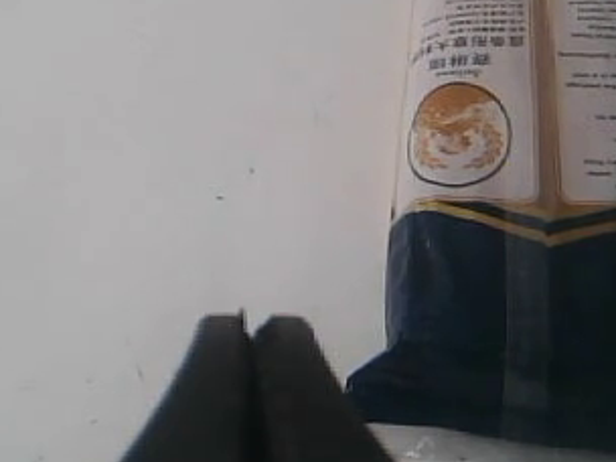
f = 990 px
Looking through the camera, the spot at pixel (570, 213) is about 26.4 cm away.
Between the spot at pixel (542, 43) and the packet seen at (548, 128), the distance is 3.9 cm.
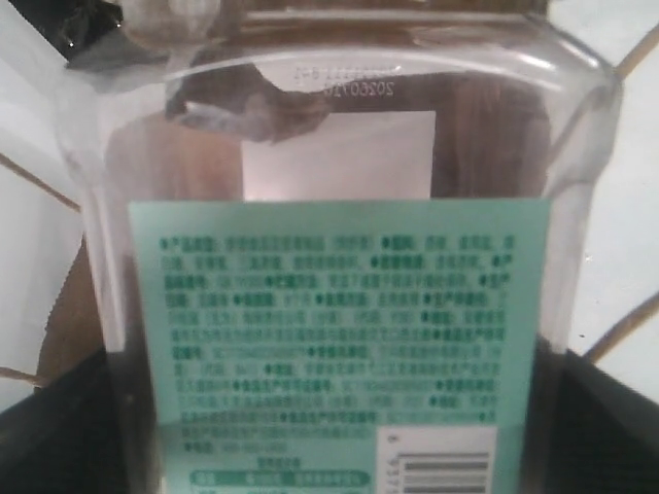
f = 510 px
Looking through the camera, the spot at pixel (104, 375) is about 9.2 cm away.
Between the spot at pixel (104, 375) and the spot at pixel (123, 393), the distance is 0.7 cm.
